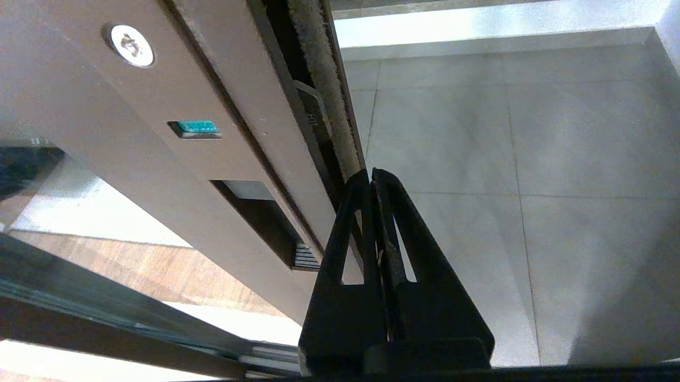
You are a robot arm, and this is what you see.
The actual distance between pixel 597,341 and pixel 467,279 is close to 35.8 centimeters.
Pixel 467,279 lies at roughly 104.6 centimeters from the camera.
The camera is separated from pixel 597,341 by 91.5 centimeters.
